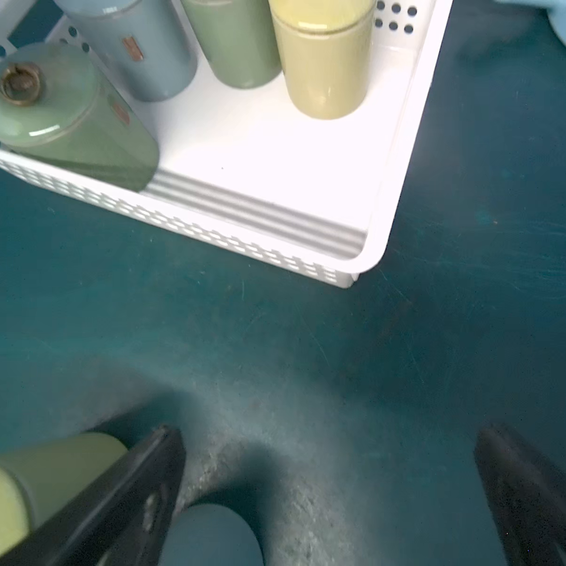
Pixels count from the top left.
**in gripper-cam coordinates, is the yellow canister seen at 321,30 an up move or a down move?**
up

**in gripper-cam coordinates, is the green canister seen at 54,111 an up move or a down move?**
up

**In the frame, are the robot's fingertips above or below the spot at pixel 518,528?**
above

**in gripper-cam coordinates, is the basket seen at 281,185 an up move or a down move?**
up

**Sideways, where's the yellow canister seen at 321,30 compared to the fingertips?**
left by 0.003 meters

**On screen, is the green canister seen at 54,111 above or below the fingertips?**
above

